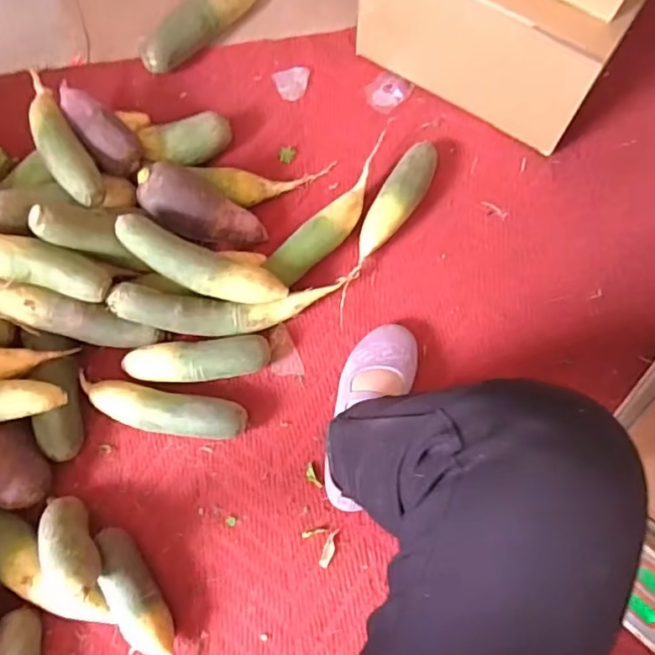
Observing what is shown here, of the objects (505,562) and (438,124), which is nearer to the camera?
(505,562)

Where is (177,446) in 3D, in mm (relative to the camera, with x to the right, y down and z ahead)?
(-195, 155, 728)

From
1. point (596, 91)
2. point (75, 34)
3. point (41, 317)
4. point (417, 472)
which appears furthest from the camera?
point (75, 34)

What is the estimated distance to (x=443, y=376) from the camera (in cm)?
74.2

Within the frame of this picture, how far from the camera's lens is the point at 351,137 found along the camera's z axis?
859 mm

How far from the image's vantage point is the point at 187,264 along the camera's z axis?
69.1cm

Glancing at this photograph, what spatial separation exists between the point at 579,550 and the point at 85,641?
2.075 ft

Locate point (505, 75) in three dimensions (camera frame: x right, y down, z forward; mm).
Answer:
(247, -351, 774)

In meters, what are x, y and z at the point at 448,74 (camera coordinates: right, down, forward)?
(0.180, -0.377, 0.833)

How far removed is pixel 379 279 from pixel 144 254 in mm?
313

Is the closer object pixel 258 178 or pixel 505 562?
pixel 505 562

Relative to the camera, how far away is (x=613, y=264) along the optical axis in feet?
2.551

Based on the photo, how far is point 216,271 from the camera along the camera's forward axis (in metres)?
0.697

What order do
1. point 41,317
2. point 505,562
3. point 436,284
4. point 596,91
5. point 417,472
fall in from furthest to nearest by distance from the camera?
point 596,91, point 436,284, point 41,317, point 417,472, point 505,562

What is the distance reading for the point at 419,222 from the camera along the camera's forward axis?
813 mm

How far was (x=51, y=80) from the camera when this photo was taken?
2.659 feet

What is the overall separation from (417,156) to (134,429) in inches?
21.10

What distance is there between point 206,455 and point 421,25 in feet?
2.171

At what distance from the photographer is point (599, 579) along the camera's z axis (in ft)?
0.831

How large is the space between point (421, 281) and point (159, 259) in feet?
1.150

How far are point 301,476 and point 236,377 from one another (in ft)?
0.516

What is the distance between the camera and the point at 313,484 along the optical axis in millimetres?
710

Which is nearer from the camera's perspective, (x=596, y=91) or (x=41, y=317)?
(x=41, y=317)
